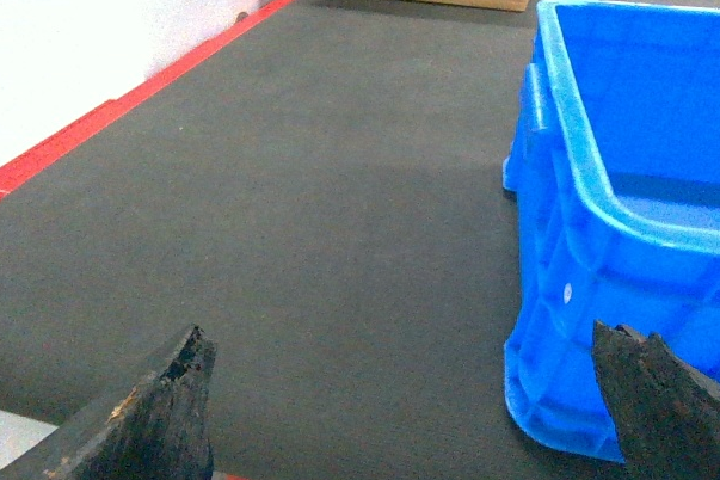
In the pointing direction, the distance still to close between the jaws and the blue crate is eight centimetres.
The sideways correction needed to align the end effector with the blue crate is ten centimetres to the right.
